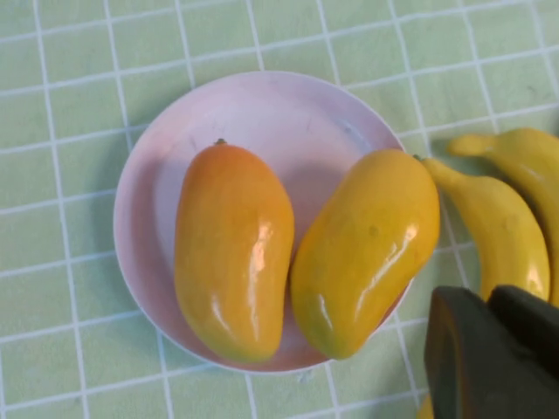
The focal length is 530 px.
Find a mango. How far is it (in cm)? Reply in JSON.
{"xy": [236, 224], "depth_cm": 26.9}
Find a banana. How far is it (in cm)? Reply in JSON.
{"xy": [525, 153], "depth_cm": 30.6}
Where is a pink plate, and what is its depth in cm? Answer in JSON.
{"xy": [306, 126], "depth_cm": 34.2}
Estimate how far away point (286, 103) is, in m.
0.34
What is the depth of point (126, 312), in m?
0.32
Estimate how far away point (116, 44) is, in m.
0.36
